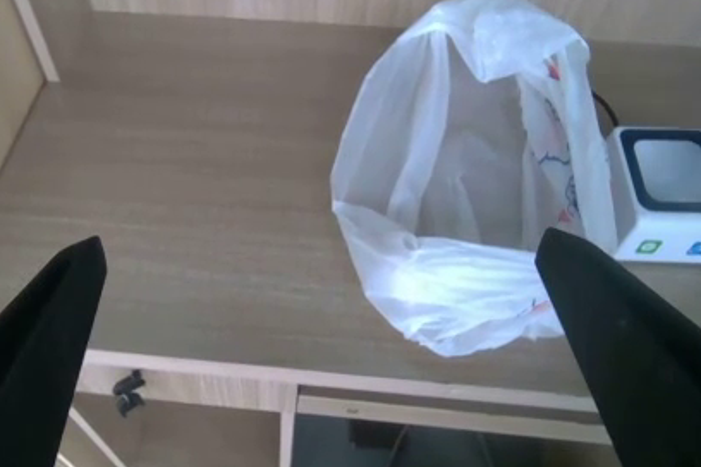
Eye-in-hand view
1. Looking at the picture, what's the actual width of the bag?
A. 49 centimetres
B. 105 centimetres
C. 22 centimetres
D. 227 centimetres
C
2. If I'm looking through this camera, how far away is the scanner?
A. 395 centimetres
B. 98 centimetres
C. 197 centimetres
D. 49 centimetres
D
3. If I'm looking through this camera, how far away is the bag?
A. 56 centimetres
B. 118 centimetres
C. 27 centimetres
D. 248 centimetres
A
